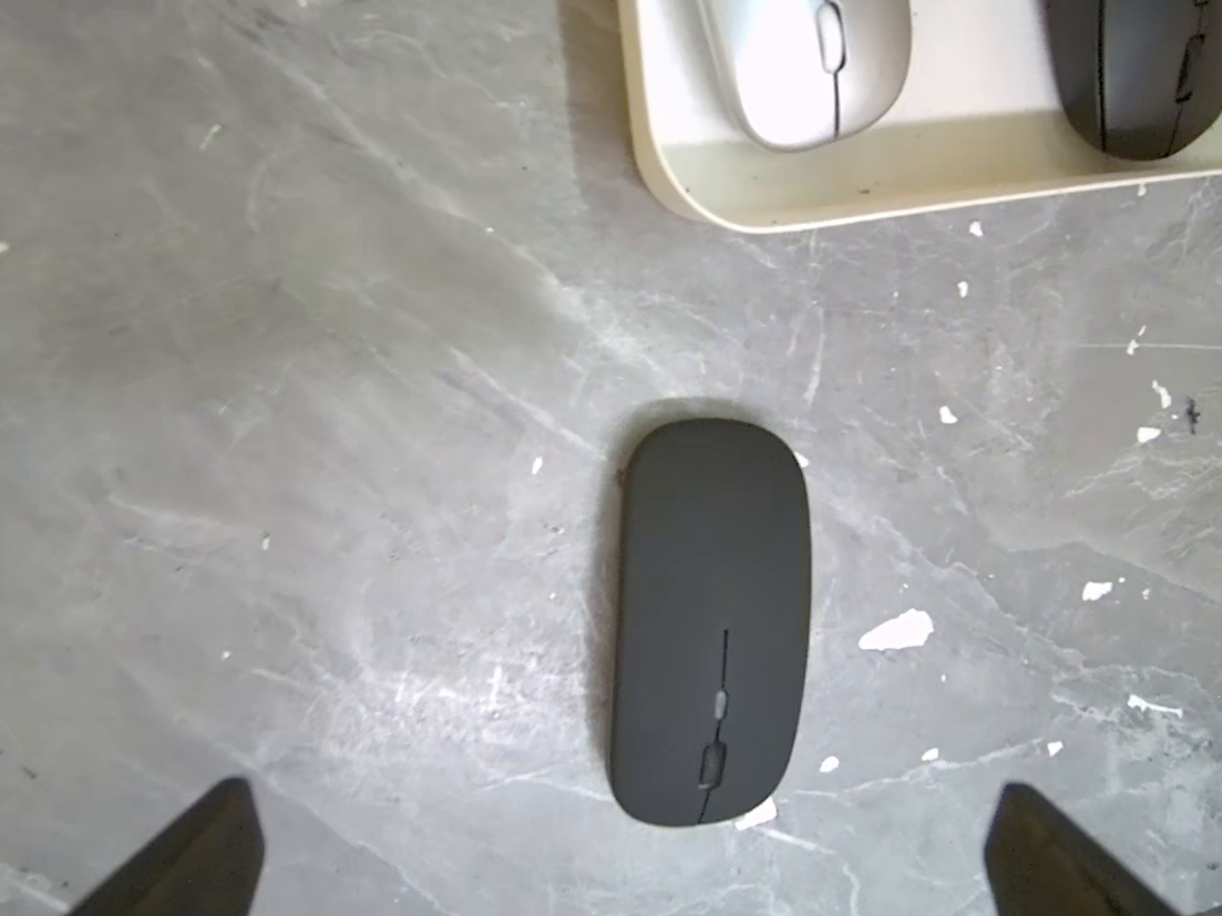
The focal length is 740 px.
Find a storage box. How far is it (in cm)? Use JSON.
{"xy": [1039, 177], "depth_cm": 23.3}
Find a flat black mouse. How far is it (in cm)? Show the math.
Pixel: (710, 623)
Edge pixels: (701, 824), (722, 417)
Size in pixels = sqrt((722 - 701)^2 + (824 - 417)^2) = 408 px
Physical size: about 10.9 cm
Depth = focal length * physical size / size in pixels = 740 * 10.9 / 408 = 19.8 cm
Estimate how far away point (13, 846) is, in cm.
18.9
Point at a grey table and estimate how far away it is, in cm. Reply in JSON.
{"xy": [3, 332], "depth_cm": 17.8}
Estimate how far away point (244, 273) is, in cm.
18.9
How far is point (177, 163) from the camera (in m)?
0.183
